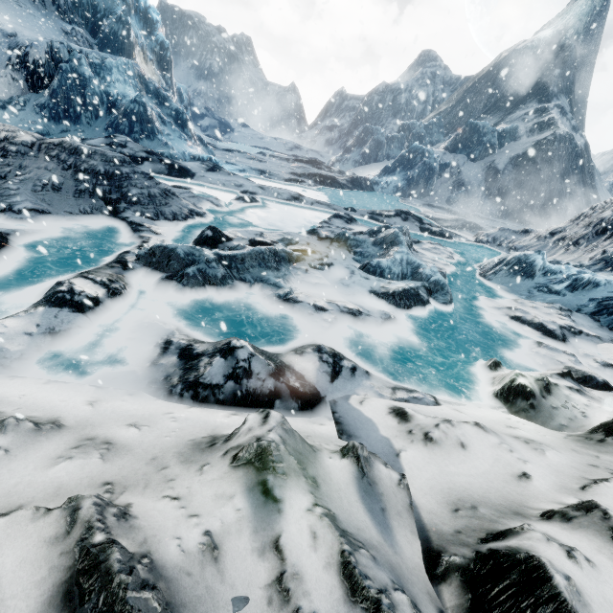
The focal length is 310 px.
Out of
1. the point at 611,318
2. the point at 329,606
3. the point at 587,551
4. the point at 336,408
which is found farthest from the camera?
the point at 611,318

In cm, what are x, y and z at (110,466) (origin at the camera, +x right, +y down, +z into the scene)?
(-156, 128, 245)

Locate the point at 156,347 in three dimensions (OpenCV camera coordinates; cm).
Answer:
(-223, 61, 457)

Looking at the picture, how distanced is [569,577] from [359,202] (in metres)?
26.7

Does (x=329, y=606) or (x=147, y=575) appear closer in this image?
(x=147, y=575)

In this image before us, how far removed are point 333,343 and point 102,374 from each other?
3726 mm

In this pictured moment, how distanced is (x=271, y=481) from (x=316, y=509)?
0.37m

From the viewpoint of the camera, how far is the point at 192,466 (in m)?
2.49

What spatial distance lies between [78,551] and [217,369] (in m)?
2.43

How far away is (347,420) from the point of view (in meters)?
3.99

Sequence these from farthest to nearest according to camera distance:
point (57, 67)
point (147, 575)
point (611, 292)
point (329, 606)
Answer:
point (57, 67) → point (611, 292) → point (329, 606) → point (147, 575)

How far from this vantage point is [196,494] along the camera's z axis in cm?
218

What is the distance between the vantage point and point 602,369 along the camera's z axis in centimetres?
734

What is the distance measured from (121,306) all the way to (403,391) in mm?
5055

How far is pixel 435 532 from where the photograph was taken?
2555mm

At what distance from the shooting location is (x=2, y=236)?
630 cm

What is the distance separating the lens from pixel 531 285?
11406 millimetres

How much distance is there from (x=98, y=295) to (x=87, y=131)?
19.8 meters

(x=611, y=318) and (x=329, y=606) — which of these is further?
(x=611, y=318)

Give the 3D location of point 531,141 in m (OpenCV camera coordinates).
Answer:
(28.19, -20.74, 38.47)

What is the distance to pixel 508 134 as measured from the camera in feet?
130

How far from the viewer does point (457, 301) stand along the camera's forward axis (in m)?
10.1
